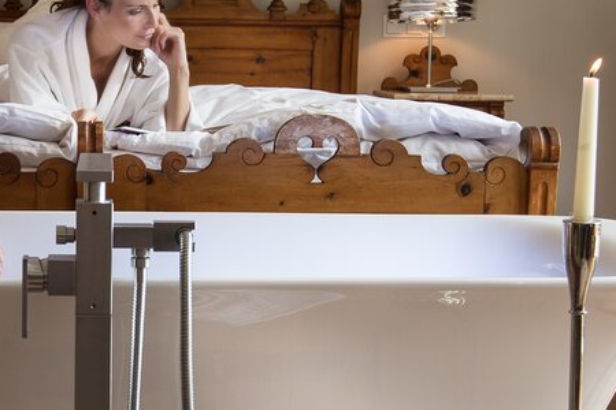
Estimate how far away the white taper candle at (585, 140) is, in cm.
141.8
